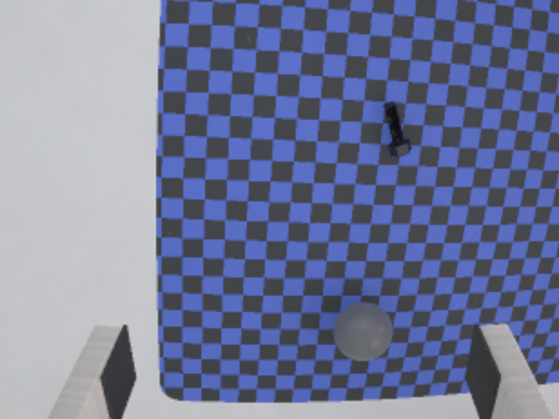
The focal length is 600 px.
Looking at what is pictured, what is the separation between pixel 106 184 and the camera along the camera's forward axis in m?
0.361

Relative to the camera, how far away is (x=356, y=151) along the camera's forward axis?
36.8 cm

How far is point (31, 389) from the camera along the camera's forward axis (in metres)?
0.415

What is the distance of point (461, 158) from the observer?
1.236 ft

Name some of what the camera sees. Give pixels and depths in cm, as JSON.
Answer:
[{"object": "ball", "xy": [363, 331], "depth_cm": 37.5}, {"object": "bolt", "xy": [396, 131], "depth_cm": 35.6}]

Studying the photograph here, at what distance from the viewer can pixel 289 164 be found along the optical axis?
14.45 inches

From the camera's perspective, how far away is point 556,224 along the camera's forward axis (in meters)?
0.403
